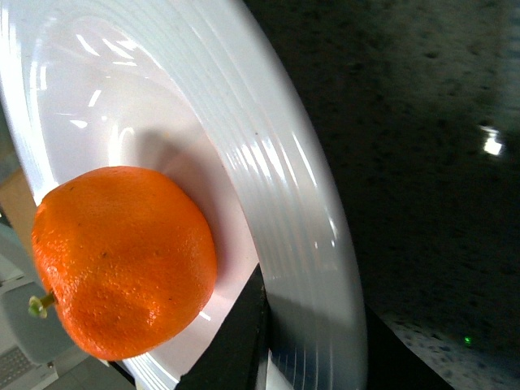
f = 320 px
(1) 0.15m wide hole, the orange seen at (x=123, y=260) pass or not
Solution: yep
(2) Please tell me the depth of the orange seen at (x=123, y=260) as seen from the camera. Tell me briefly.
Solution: 0.105m.
